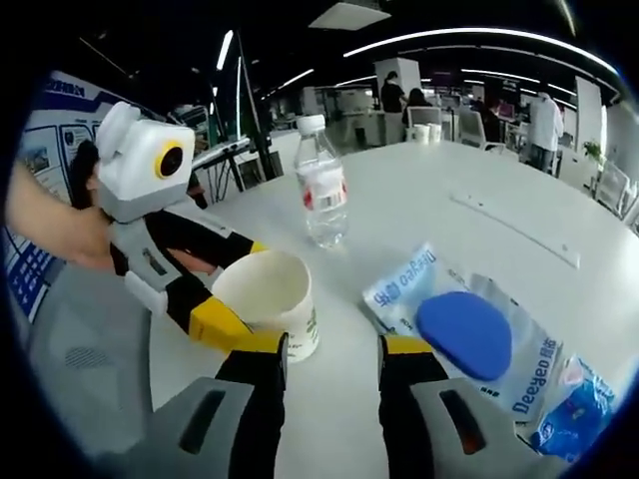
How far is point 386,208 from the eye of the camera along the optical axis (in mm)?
366

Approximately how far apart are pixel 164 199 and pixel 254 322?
0.114 meters

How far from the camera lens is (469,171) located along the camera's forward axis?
1.583 ft

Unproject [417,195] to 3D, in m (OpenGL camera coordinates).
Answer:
(0.178, 0.096, -0.394)

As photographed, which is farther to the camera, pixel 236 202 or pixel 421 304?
pixel 236 202

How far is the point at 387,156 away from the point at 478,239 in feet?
1.617

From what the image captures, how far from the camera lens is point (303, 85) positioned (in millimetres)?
4217

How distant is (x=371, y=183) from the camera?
0.474 meters

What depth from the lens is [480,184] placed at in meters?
0.407

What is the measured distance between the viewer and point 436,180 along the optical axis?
448mm

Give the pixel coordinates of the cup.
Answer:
(272, 300)

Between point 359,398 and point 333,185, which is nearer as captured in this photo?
point 359,398

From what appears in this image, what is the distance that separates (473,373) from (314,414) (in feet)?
0.444

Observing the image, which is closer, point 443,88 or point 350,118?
point 443,88

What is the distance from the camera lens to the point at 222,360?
0.173 meters

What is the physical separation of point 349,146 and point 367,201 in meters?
4.432

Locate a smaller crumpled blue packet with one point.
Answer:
(569,414)

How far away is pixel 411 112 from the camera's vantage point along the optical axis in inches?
82.88

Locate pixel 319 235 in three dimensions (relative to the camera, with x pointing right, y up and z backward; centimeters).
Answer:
(-1.4, 1.0, -29.0)
